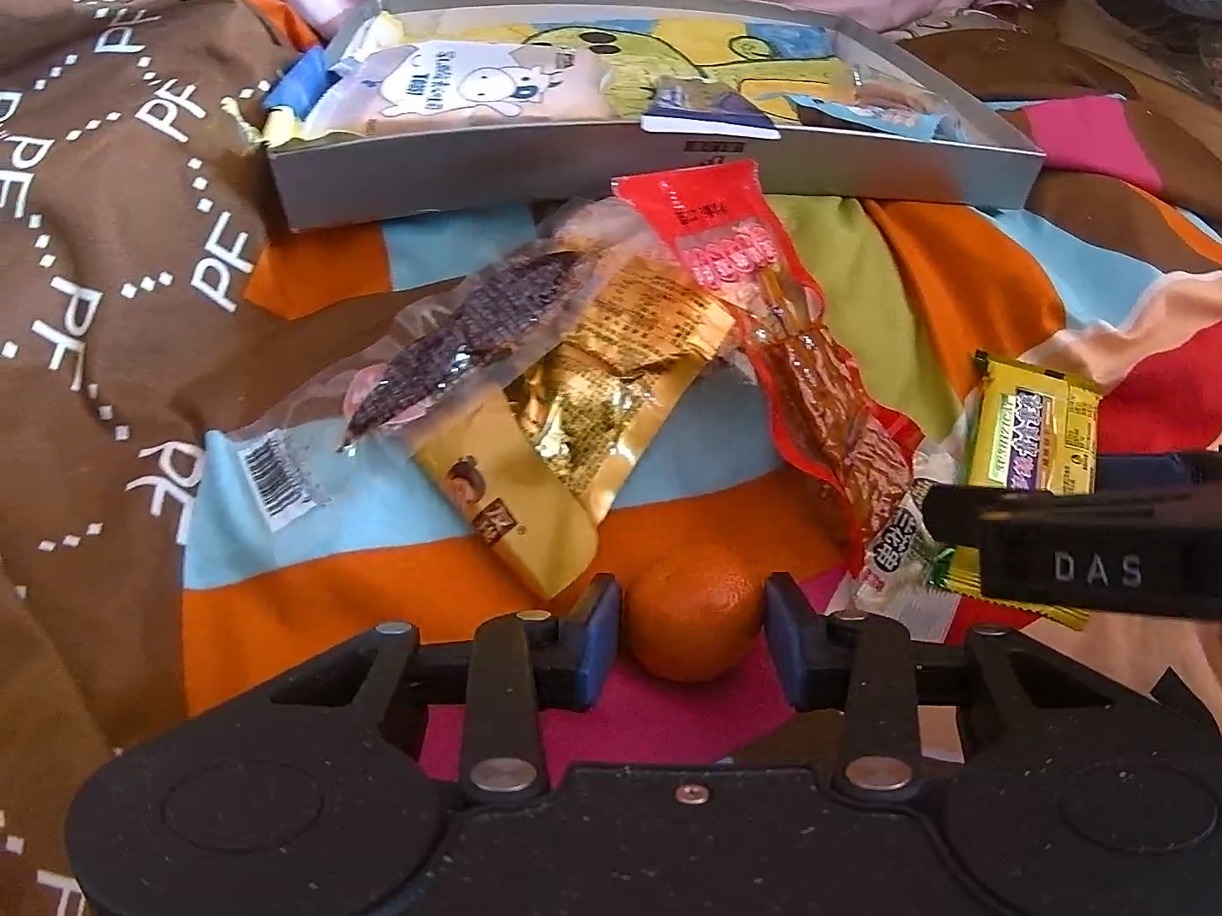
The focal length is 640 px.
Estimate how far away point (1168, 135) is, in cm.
32.5
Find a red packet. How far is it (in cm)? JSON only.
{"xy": [711, 215], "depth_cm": 19.2}
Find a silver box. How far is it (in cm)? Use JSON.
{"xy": [335, 180], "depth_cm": 19.3}
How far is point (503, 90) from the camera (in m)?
0.234
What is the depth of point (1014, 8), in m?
0.468
